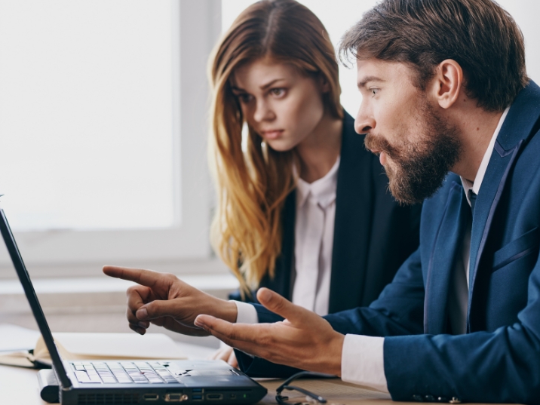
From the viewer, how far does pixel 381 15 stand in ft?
4.47

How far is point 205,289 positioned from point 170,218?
42 centimetres

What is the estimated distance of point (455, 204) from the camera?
137cm

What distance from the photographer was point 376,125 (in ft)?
4.53

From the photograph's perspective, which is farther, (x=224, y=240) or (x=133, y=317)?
(x=224, y=240)

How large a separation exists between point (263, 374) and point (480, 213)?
0.48 metres

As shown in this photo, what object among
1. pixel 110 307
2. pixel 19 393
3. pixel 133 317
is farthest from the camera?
pixel 110 307

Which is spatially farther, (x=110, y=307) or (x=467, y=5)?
(x=110, y=307)

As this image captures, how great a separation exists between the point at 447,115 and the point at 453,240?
246 millimetres

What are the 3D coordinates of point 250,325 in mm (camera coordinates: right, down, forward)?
(-29, 188, 1022)

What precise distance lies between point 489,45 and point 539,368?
0.64 m

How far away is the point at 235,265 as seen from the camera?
195 cm

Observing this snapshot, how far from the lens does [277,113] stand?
1.80 metres

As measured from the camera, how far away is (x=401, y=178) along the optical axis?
54.4 inches

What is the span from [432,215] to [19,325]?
1325 mm

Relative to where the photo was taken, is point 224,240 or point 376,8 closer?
point 376,8

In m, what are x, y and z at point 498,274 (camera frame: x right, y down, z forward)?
(0.39, 0.12, 1.15)

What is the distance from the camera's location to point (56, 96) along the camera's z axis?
2345 millimetres

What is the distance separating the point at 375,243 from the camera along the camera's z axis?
1747 millimetres

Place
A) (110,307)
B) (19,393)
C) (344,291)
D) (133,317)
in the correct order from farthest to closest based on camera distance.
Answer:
(110,307) > (344,291) > (133,317) > (19,393)

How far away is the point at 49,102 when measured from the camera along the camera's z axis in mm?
2337

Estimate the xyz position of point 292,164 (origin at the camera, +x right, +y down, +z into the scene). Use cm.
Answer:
(7, -11, 195)

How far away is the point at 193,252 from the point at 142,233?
196 mm
